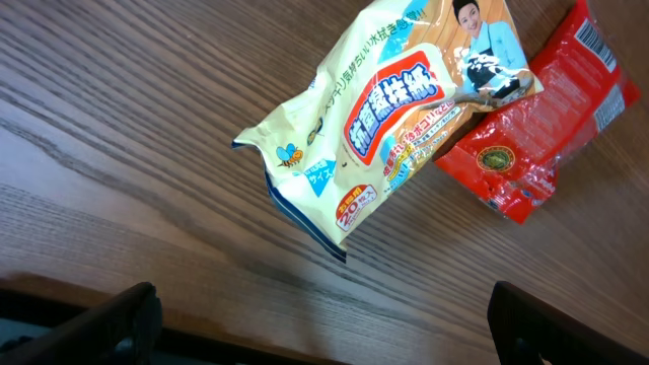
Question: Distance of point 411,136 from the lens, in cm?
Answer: Point 411,136 sits 24.8 centimetres from the camera.

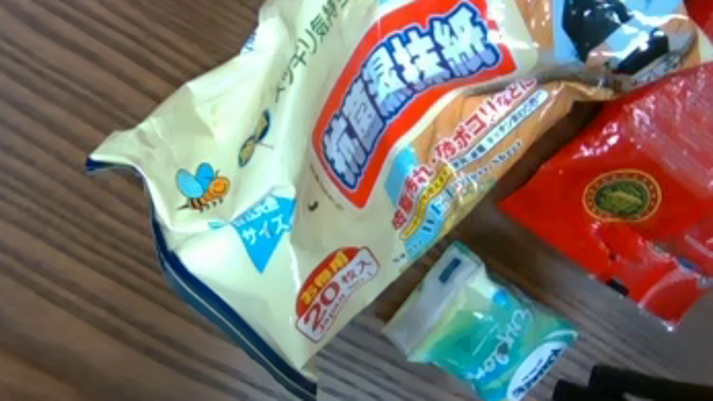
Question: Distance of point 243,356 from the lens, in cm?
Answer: Point 243,356 sits 28.0 centimetres from the camera.

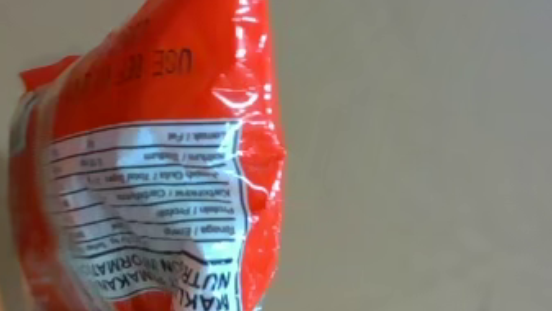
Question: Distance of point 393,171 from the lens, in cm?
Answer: Point 393,171 sits 41.0 centimetres from the camera.

